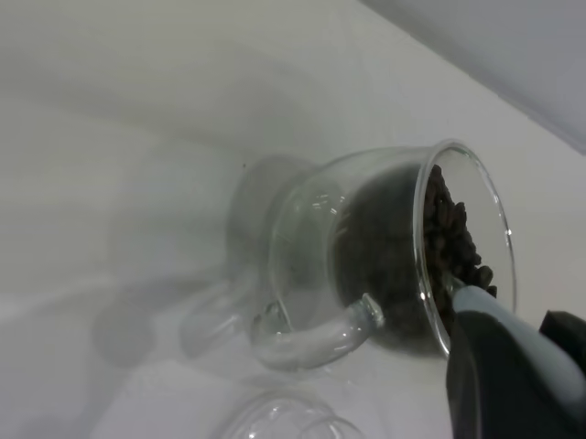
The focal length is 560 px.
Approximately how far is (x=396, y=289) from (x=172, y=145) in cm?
9.8

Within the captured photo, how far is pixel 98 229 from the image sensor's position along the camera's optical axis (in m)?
0.183

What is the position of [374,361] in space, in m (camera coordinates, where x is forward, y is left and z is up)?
(0.294, -0.040, -0.071)

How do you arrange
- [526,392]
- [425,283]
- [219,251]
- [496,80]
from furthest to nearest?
1. [496,80]
2. [219,251]
3. [425,283]
4. [526,392]

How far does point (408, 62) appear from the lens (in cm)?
36.9

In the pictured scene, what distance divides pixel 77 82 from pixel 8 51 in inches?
0.86

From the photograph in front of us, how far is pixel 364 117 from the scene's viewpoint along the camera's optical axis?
318 millimetres

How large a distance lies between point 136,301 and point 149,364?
0.072 ft

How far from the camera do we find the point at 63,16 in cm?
18.4

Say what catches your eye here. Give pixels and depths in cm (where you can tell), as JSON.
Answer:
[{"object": "coffee cup", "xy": [366, 265], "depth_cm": 20.6}, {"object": "beans", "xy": [454, 233], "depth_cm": 22.3}, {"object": "spoon handle", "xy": [499, 315]}]

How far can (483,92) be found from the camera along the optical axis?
464mm

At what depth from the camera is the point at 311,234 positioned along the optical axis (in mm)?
254

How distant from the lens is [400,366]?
312 millimetres

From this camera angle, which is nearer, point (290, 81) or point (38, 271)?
point (38, 271)

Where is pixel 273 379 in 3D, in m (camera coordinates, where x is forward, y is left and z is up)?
(0.235, 0.011, -0.064)

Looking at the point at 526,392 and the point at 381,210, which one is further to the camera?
the point at 381,210

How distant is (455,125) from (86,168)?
11.80 inches

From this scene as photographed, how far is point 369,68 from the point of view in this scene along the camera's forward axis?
0.329 m
